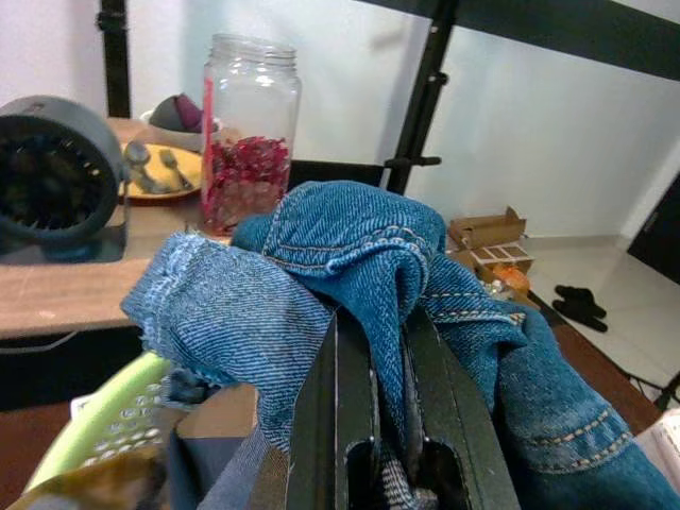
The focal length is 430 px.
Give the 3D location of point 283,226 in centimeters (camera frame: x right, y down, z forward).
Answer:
(-1.6, -0.6, 12.0)

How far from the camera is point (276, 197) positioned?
630mm

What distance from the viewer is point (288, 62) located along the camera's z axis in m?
0.544

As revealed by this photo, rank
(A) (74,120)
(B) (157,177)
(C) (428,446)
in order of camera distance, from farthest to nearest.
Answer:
(B) (157,177)
(A) (74,120)
(C) (428,446)

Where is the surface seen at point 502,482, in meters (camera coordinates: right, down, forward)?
(0.023, 0.033, 0.061)

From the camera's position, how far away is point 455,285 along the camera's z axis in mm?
109

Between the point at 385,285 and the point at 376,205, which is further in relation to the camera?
the point at 376,205

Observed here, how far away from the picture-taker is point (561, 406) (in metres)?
0.096

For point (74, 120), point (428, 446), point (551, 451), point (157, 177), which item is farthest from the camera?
point (157, 177)

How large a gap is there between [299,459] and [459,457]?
0.024m

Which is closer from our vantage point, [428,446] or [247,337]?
[428,446]

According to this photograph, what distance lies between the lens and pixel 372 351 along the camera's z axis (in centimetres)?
7.9

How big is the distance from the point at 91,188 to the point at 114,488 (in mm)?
363

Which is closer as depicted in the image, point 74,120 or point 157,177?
point 74,120

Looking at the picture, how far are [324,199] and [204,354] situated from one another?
51 millimetres

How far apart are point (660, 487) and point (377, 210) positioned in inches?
3.32

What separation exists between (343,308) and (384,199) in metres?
0.031

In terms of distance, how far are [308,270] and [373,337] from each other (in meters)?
0.032

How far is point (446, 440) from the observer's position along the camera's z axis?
0.210 ft

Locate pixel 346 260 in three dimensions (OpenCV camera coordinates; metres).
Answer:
(0.001, 0.003, 0.093)

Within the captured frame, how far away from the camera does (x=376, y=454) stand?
6.6 centimetres

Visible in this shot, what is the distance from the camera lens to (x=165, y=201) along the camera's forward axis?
67.5 cm

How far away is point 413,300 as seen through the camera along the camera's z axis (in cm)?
8.5
